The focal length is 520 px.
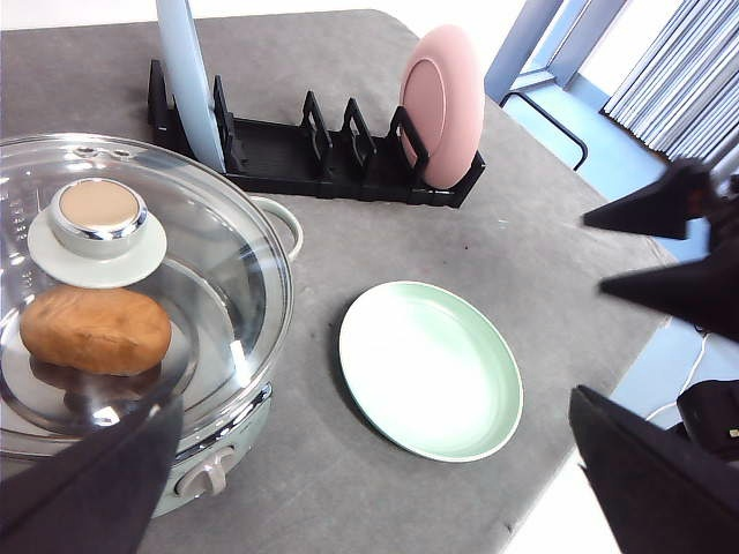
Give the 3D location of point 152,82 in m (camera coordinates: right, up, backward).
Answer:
(-0.267, 0.224, -0.608)

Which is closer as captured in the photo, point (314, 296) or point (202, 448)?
point (202, 448)

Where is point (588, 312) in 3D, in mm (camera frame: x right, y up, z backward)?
(280, -50, -724)

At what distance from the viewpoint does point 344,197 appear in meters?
0.681

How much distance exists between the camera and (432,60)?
0.639 m

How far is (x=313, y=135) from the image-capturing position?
0.681 meters

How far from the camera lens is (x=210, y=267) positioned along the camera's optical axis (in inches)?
17.76

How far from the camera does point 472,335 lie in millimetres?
607

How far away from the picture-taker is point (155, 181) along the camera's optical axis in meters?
0.406

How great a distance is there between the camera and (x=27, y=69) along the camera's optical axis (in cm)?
61.3

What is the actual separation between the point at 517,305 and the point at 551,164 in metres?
0.399

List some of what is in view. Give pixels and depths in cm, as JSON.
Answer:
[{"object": "potato", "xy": [95, 328], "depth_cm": 34.4}, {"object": "green plate", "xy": [428, 371], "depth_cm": 55.6}, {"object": "black dish rack", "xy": [312, 155], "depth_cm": 68.8}, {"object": "pink plate", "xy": [440, 104], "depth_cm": 63.2}]

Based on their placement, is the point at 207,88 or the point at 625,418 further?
the point at 207,88

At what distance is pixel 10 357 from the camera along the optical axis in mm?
371

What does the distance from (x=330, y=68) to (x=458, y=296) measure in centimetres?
47.8

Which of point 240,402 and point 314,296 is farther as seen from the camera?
point 314,296

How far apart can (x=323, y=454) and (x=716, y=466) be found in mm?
402

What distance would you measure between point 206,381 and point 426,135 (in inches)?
16.47
